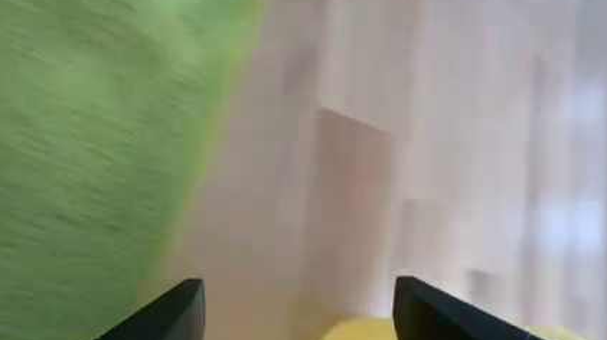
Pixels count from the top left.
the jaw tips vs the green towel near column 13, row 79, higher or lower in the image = lower
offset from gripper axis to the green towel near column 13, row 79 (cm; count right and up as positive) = -6.7, 4.8
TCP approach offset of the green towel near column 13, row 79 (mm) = 15
